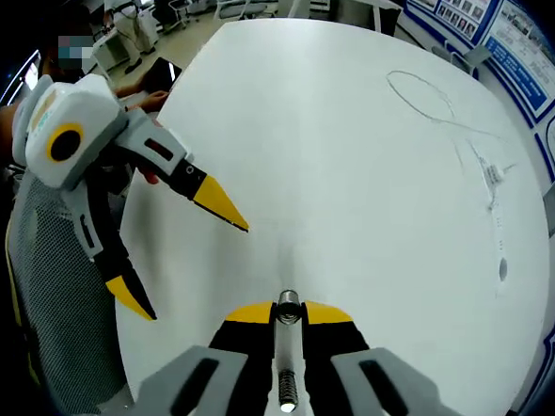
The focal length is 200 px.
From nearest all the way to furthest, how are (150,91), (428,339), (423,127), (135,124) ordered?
(135,124) < (428,339) < (423,127) < (150,91)

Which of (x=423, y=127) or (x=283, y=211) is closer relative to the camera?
(x=283, y=211)

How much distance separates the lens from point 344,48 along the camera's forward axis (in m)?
0.313

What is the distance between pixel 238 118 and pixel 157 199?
147 millimetres

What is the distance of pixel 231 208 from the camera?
13.5 centimetres

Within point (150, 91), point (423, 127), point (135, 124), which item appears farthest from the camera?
point (150, 91)

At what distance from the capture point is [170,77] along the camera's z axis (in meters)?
0.558

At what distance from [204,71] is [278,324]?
412 millimetres

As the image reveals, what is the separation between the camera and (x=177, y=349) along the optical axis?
0.508 feet

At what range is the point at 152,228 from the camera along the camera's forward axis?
19.9 centimetres

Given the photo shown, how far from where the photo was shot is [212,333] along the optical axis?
0.534ft

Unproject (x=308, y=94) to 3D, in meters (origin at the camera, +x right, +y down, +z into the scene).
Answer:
(0.043, -0.167, 0.256)

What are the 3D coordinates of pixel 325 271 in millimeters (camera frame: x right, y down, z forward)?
(46, 61, 180)

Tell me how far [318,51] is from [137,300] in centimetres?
47.3

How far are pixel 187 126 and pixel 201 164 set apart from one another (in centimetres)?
7.5

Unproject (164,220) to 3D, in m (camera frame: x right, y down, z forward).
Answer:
(-0.130, 0.014, 0.201)

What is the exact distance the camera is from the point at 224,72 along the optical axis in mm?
284

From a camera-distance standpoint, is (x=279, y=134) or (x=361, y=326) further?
(x=279, y=134)

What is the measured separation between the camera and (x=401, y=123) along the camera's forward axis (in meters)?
0.239

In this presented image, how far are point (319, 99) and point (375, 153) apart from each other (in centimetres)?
11.4

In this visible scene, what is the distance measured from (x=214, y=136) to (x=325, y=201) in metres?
0.161

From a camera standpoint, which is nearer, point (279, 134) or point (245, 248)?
point (245, 248)

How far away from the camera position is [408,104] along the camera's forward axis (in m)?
0.255
